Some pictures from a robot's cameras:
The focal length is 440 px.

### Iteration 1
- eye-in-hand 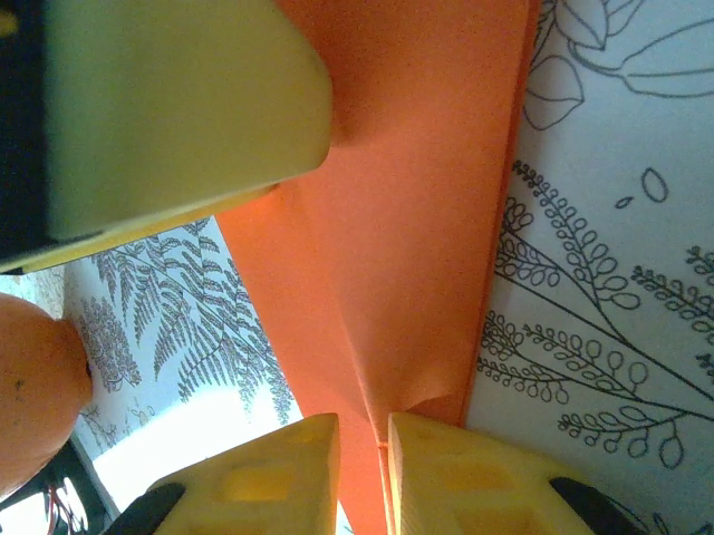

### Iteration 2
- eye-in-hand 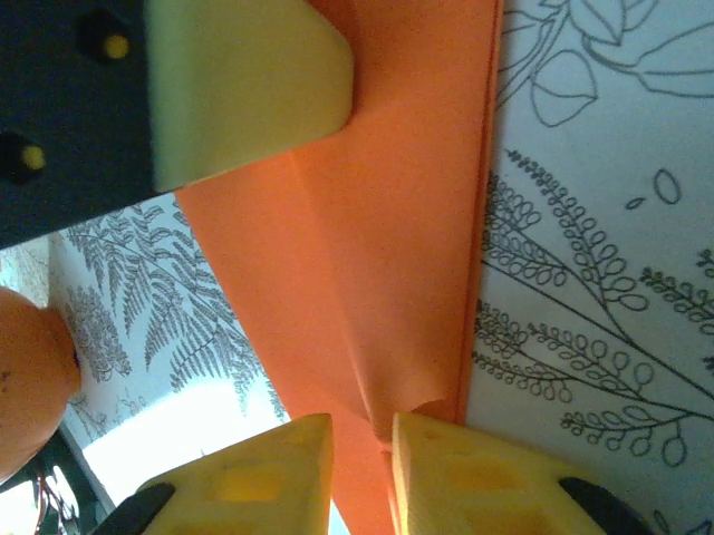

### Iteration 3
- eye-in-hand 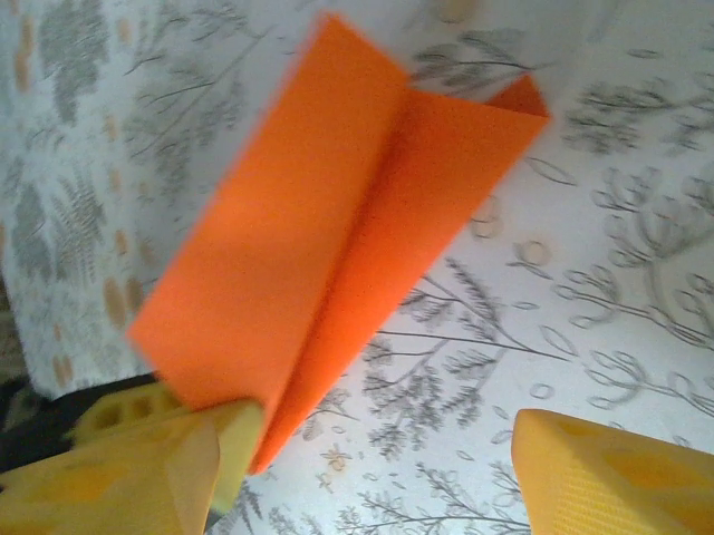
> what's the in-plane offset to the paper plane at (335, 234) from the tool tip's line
I'd say 8 mm left and 26 mm up.
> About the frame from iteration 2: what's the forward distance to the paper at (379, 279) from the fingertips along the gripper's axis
It's 7 mm.
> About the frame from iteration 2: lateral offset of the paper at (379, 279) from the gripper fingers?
Maybe 3 mm right.
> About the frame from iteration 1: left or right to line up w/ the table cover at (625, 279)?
For the table cover at (625, 279), it's right.
